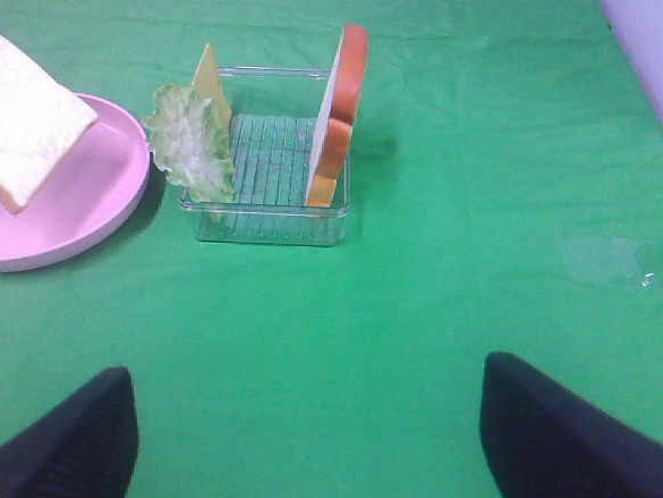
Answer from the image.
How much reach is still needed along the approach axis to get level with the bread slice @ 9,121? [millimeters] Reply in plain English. Depth-wise, along the approach, the bread slice @ 9,121 lies in front of the fingers by 336 mm.
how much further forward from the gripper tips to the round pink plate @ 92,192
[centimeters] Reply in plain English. Measured along the approach axis, the fingertips are short of the round pink plate @ 92,192 by 38 cm.
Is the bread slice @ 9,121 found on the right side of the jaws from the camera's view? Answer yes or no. No
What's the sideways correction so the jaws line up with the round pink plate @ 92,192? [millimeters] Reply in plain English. The arm's lateral step to align the jaws with the round pink plate @ 92,192 is 171 mm to the left.
